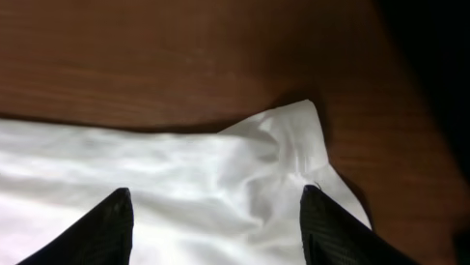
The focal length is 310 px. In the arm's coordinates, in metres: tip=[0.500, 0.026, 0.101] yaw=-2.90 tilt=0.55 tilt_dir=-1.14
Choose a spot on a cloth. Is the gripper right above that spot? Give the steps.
Cloth: pixel (213, 205)
Spot straight below the gripper: (233, 174)
Error right in the image ≈ -0.013 m
Error up in the image ≈ -0.020 m
Image right, in the arm's axes = (cos(yaw), sin(yaw)) = (cos(-2.90), sin(-2.90)) = (-0.971, -0.239)
Image up, in the arm's axes = (-sin(yaw), cos(yaw)) = (0.239, -0.971)
Move = error right × image right + error up × image up = -0.013 × (-0.971, -0.239) + (-0.020) × (0.239, -0.971) = (0.008, 0.023) m
Goal = tip + move = (0.500, 0.026) + (0.008, 0.023) = (0.508, 0.049) m
Length of the move = √(0.008² + 0.023²) = 0.024 m
Lined up (within 0.02 m)? 0.024 ≥ 0.02, so no
